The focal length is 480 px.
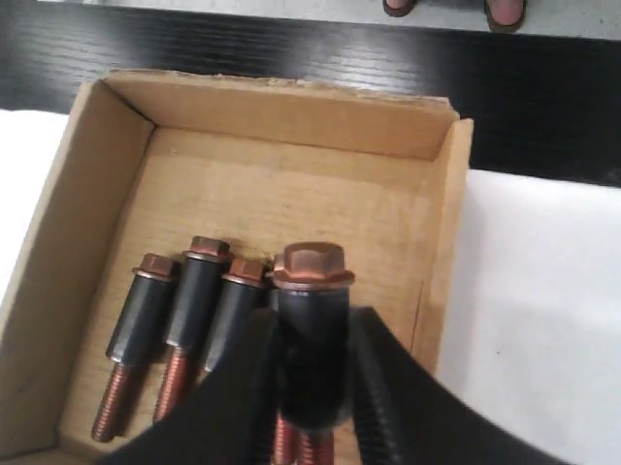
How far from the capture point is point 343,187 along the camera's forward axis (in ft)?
0.658

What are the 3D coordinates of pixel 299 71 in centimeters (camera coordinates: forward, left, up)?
(22.5, 0.6, 6.6)

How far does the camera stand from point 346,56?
22.1 centimetres

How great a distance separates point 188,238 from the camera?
0.211 meters

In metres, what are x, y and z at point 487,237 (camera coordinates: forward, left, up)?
(0.184, -0.068, -0.011)

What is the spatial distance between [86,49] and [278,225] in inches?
6.01

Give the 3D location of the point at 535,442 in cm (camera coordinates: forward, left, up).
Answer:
(16.2, -7.5, -7.9)

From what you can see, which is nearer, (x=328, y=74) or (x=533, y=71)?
(x=533, y=71)

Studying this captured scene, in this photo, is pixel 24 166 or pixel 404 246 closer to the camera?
pixel 404 246

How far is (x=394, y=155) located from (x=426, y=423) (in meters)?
0.141

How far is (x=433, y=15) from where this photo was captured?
1.029 meters

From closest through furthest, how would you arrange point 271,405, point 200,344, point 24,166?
point 271,405 < point 200,344 < point 24,166

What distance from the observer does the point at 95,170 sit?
207 mm

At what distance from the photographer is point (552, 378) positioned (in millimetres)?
166

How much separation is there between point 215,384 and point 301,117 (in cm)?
12.7

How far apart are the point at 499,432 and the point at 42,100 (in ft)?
0.885

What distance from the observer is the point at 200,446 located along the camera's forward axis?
6.4cm

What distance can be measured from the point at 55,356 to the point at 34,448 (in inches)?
1.38

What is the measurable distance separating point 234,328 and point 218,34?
14.8 cm

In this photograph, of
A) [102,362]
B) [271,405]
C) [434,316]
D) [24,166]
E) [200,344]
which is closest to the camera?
[271,405]

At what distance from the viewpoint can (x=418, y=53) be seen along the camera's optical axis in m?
0.213

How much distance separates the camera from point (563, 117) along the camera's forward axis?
0.190 m

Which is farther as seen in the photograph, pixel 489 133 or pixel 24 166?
pixel 24 166
